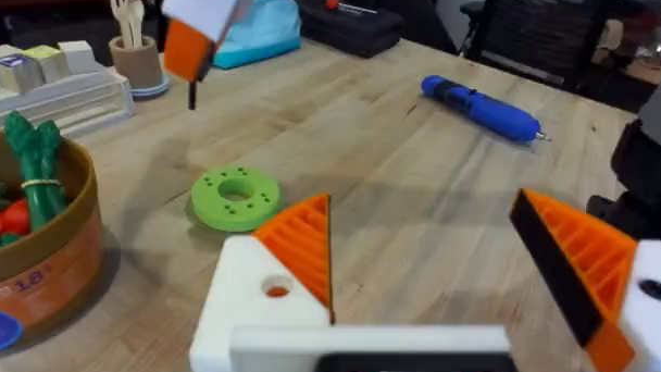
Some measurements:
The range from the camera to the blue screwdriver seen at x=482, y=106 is 61.8 cm.
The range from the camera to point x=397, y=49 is 88.4 cm.
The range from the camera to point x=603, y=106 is 78.6 cm.
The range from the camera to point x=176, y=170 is 44.5 cm.
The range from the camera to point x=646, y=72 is 146.3 cm.
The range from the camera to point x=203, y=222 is 37.7 cm.
